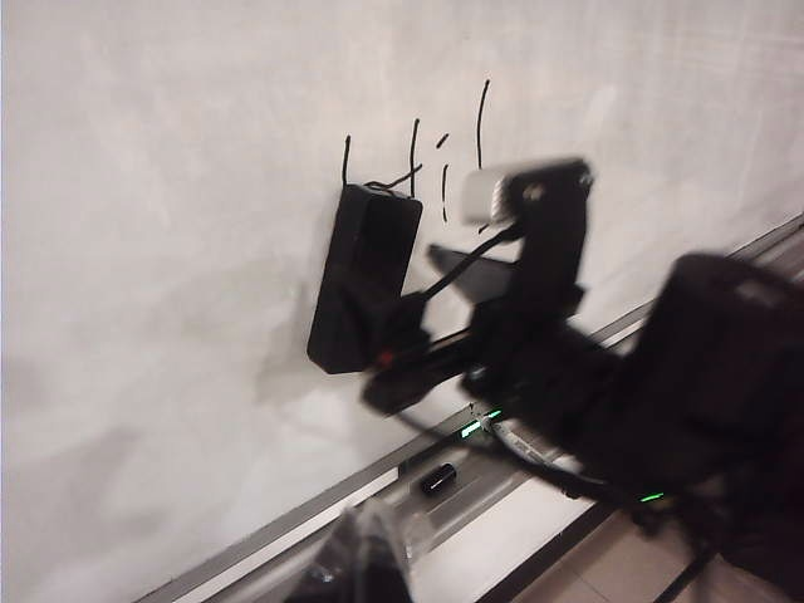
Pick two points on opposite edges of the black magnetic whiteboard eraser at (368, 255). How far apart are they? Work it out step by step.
Physical span ≈ 12.5 cm
Endpoints: (339, 372), (384, 191)
Span in the image = √((384 − 339)² + (372 − 191)²) = 187 px
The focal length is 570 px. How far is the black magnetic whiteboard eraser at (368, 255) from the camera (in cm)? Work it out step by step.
Distance from the camera = focal length × physical span ÷ span in the image = 570 × 12.5 ÷ 187 = 38.1 cm
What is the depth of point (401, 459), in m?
0.507
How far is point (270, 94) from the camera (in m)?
0.303
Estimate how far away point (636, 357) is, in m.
0.218
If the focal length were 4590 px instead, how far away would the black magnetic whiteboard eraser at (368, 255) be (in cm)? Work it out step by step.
Distance from the camera = focal length × physical span ÷ span in the image = 4590 × 12.5 ÷ 187 = 306.8 cm
